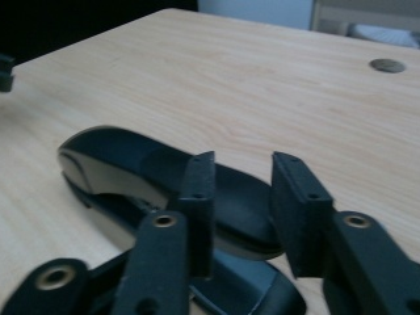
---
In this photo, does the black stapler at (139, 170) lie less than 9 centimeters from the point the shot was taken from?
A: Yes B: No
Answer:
B
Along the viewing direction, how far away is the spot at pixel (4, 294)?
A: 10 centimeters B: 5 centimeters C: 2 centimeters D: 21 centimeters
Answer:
D
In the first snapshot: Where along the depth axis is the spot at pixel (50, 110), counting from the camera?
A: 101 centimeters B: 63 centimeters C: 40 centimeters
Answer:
C
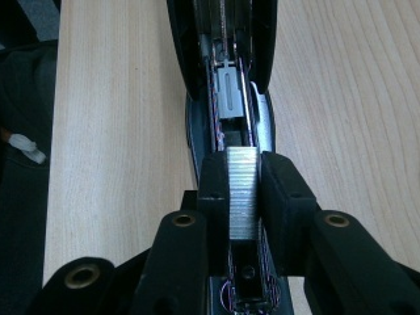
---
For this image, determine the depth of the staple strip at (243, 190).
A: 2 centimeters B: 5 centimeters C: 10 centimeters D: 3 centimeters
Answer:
C
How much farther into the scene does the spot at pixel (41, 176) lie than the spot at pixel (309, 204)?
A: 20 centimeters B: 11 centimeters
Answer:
A
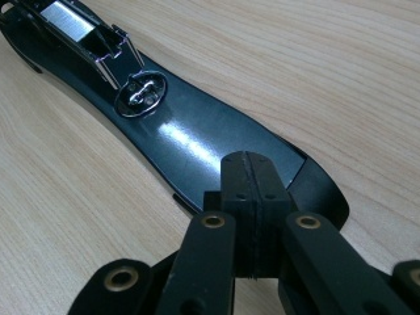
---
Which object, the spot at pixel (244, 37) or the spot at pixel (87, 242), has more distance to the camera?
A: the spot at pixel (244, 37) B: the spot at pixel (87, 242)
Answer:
A
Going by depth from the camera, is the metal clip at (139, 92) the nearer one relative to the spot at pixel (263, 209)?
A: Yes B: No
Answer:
B
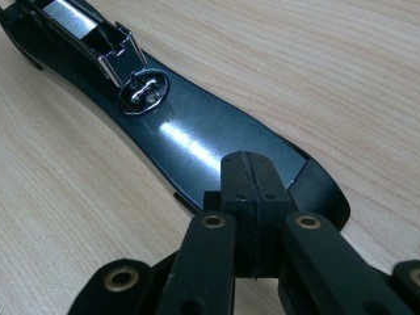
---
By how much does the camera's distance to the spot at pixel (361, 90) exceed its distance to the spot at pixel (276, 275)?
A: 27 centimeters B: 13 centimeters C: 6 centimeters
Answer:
C
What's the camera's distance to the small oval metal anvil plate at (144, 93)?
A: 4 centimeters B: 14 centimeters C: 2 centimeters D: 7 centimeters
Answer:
B
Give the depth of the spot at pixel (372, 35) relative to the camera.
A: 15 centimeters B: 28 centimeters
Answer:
A
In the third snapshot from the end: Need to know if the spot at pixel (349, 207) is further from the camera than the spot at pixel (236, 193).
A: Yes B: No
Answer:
A
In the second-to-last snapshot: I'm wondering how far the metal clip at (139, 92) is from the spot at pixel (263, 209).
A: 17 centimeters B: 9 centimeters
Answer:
B
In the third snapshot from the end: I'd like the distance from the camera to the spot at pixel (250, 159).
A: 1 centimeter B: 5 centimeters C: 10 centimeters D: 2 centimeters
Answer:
C
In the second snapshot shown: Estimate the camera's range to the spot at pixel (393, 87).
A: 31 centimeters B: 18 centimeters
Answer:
B
